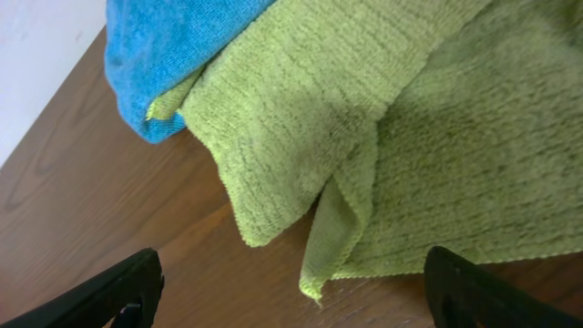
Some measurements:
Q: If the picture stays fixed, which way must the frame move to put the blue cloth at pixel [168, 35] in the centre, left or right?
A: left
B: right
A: A
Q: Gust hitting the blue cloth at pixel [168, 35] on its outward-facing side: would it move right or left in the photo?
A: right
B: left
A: A
